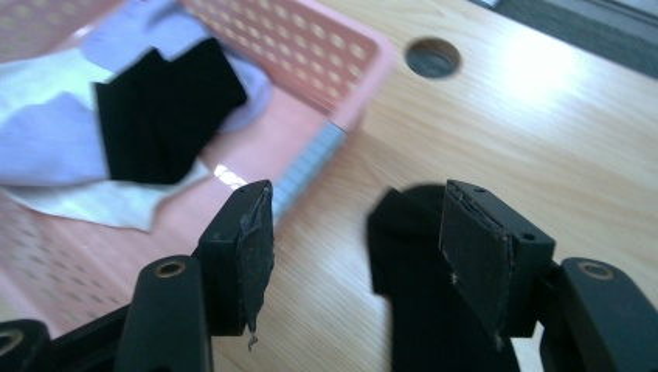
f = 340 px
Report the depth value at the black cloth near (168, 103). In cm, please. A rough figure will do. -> Close to 24 cm.
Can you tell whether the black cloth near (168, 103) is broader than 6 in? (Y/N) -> N
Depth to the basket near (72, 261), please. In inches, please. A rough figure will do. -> Maybe 9 in.
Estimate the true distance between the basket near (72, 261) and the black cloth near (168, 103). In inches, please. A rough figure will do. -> 5 in or so.
